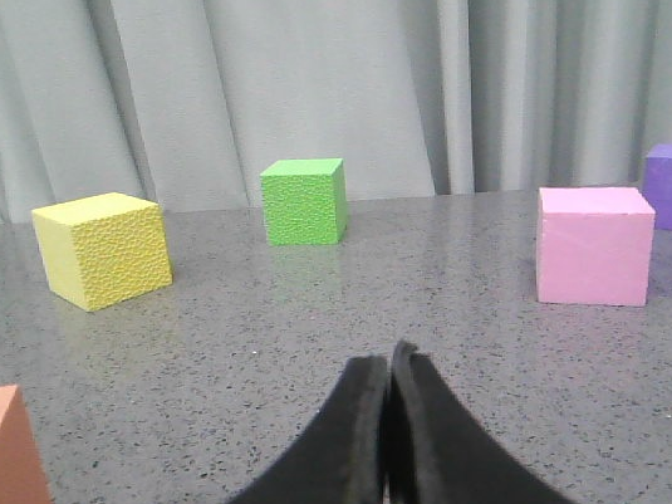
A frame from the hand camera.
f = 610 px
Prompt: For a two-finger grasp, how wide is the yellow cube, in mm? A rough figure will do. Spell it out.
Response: Eighty-two millimetres.

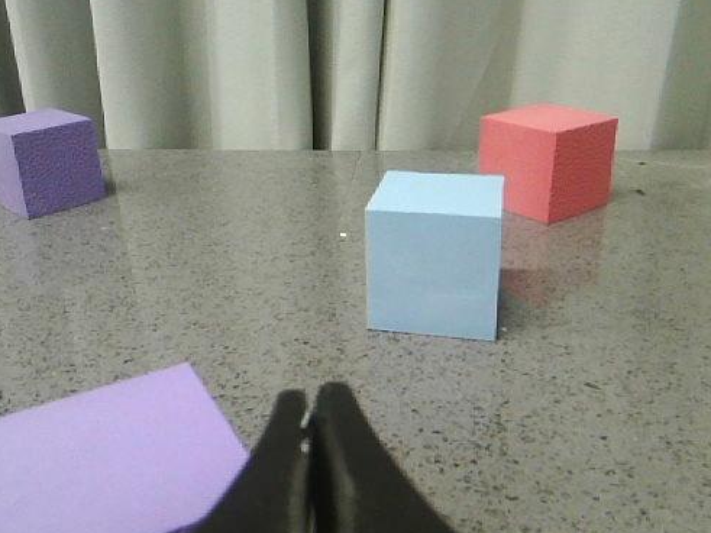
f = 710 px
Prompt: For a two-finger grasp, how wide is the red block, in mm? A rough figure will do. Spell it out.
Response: Eighty-five millimetres.

